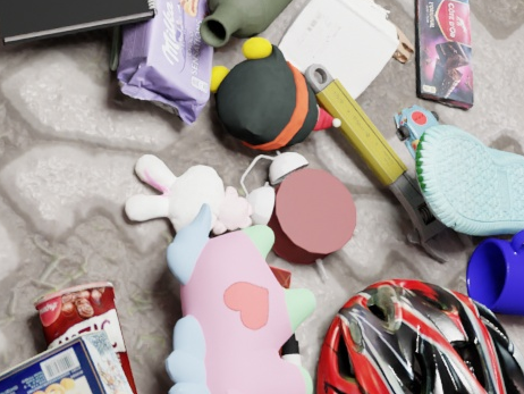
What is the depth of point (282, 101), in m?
1.03
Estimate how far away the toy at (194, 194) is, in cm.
103.3
